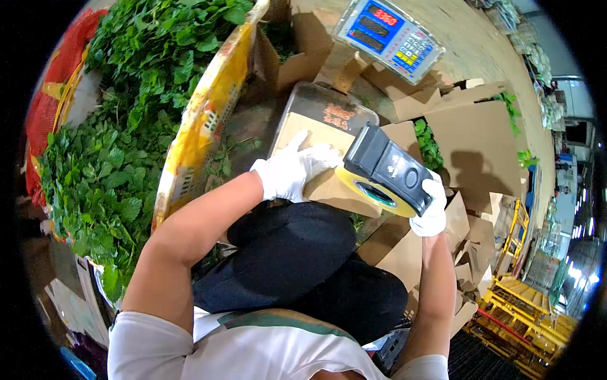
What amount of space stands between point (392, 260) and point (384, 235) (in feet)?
0.325

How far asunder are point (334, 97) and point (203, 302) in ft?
2.050

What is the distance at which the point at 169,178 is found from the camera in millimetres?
232

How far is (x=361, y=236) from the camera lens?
715 millimetres

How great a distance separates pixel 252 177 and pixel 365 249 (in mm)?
542

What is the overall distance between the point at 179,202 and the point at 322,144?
1.057ft

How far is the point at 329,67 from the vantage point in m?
0.594

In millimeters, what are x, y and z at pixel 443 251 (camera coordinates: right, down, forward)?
(225, 95, 259)

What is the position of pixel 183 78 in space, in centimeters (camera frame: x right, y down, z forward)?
(-22.1, -20.2, 23.9)

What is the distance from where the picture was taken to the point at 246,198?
0.276 meters

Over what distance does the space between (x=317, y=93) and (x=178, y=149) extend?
43.2 cm

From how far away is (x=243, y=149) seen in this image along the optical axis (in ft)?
1.880

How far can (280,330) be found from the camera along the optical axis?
0.582ft

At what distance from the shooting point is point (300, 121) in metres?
0.351

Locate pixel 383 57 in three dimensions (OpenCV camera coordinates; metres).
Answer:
(0.168, -0.309, 0.334)

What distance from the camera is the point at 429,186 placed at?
9.25 inches

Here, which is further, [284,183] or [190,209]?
[284,183]

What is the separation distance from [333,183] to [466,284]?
0.905 m

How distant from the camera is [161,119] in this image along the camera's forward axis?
31.0 centimetres
